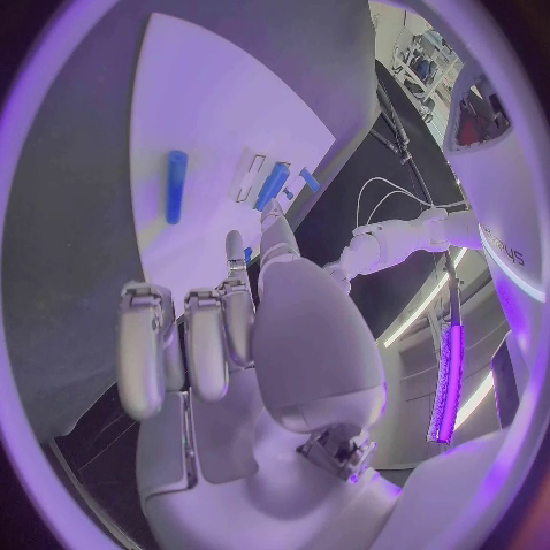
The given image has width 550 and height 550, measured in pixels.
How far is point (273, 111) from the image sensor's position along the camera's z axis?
119mm

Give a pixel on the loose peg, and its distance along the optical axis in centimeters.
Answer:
[174,185], 8.9 centimeters

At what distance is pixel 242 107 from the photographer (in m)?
0.094

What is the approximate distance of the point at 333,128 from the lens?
0.240m

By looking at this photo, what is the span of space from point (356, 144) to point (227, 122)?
0.609 meters

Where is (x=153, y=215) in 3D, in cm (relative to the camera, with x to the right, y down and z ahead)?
(-10.2, -4.0, 10.3)

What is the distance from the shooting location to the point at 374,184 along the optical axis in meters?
0.581

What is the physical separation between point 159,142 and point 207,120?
0.036 m

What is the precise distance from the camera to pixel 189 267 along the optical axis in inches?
8.35

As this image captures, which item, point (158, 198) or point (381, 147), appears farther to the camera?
point (381, 147)

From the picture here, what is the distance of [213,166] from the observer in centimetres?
12.1

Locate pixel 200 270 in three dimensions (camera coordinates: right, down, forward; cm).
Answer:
(-13.1, -0.6, 25.4)

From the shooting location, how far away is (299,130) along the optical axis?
174 millimetres

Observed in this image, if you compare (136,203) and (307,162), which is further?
(307,162)

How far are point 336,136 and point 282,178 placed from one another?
0.225 m

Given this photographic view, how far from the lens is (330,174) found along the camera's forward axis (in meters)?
0.537

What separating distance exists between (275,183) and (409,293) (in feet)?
3.682
